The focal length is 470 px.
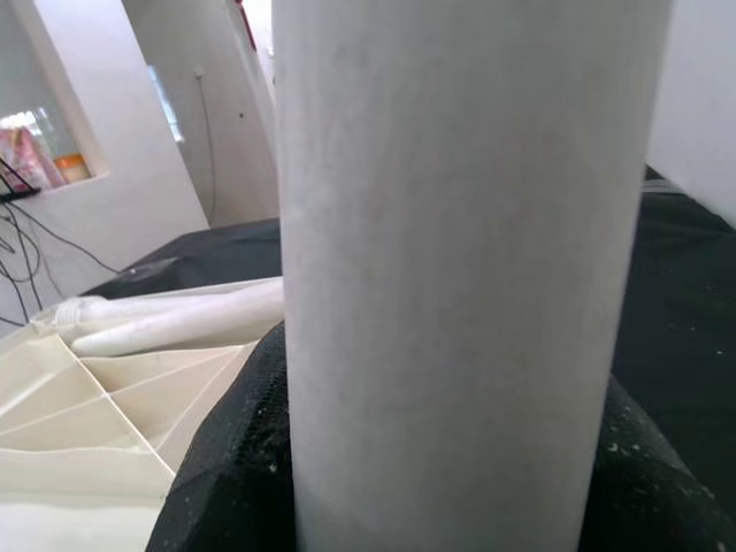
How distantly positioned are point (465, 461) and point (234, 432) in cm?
2.9

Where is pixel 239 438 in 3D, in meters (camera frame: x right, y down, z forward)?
(-0.017, 0.021, 0.060)

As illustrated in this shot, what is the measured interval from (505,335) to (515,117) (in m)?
0.023

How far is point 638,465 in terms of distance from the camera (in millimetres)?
60

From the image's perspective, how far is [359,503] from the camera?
2.17 inches

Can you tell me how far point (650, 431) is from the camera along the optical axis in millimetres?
65

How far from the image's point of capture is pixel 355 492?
55 mm

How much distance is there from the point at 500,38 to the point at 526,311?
29 mm

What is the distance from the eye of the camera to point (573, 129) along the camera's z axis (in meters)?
0.049

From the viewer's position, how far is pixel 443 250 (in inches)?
1.99

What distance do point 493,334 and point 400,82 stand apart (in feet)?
0.095

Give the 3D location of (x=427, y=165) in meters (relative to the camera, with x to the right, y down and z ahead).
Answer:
(0.006, -0.011, 0.048)

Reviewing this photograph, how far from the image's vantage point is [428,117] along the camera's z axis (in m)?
0.047

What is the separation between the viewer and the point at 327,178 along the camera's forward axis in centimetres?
5.5

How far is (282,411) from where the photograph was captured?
0.208ft

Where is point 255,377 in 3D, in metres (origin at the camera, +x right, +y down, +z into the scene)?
(-0.017, 0.015, 0.069)
